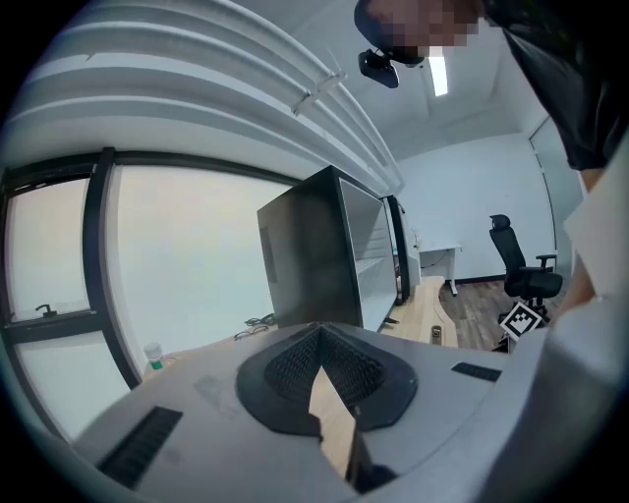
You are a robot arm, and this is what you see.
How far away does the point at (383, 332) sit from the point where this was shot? Maybe 0.436 metres.
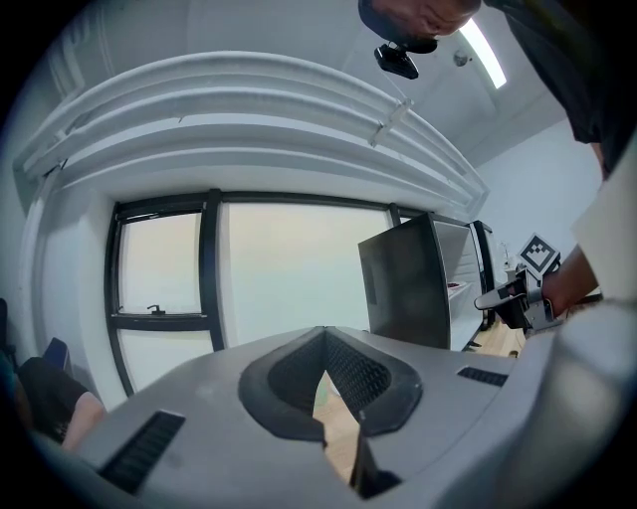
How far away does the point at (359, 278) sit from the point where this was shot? Maybe 1.215 metres.
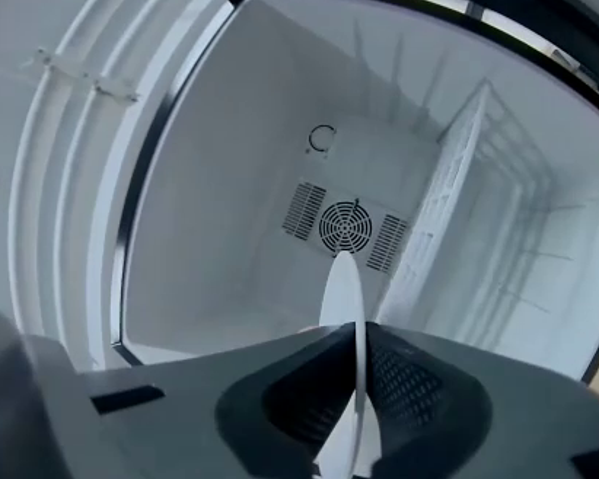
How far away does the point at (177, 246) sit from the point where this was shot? Maybe 0.240 metres.
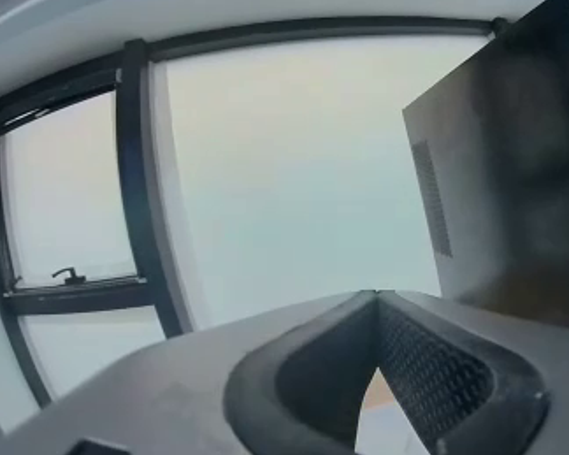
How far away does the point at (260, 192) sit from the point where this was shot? Maybe 0.955 metres.
